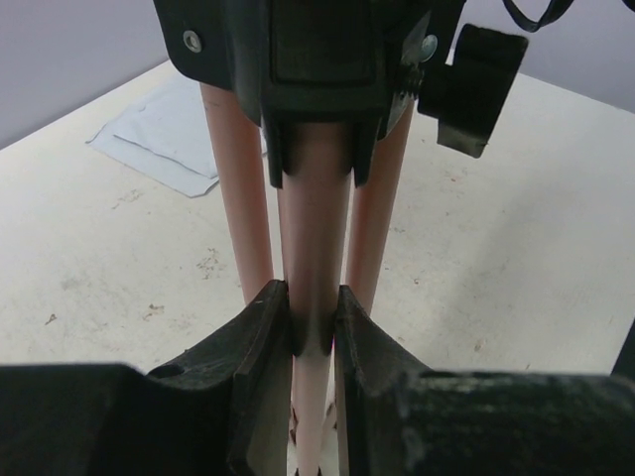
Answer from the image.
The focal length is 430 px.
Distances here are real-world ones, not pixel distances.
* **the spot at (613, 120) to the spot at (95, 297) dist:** 26 inches
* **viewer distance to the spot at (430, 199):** 19 inches
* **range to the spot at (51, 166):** 21 inches
